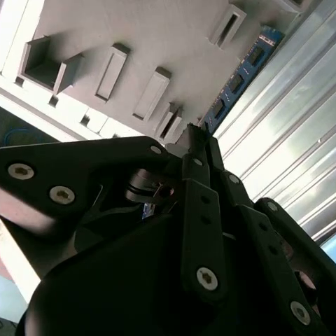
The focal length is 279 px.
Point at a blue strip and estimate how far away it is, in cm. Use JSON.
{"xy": [242, 73], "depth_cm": 15.2}
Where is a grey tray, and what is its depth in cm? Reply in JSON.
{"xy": [165, 35], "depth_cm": 26.4}
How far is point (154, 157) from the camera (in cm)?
11.3
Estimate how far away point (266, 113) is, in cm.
30.9
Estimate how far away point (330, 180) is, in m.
0.352
